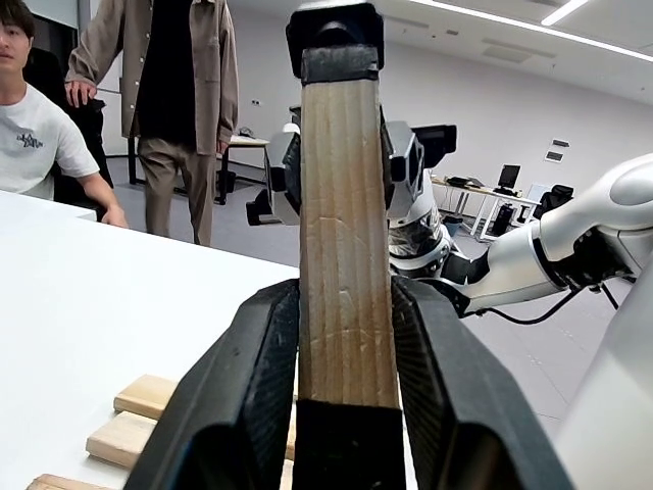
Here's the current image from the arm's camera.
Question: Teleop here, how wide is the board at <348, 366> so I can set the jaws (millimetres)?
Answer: Approximately 28 mm.

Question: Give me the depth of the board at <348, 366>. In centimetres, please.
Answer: Approximately 8.7 cm.

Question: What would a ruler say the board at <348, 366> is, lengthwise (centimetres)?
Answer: close to 10.7 cm

